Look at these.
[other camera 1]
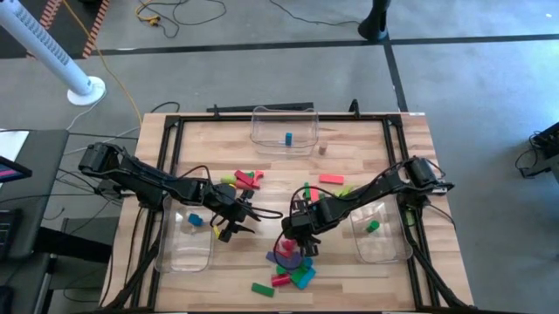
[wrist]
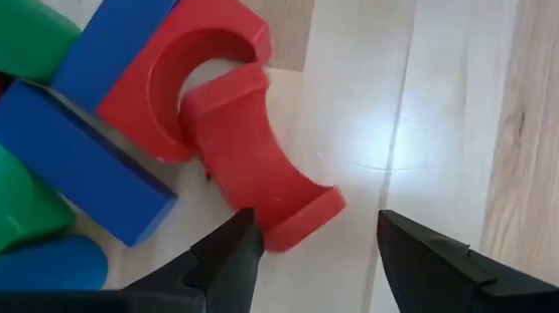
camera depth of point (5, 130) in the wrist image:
13 centimetres
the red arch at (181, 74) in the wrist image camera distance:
13 centimetres
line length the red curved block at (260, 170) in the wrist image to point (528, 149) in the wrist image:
12 centimetres
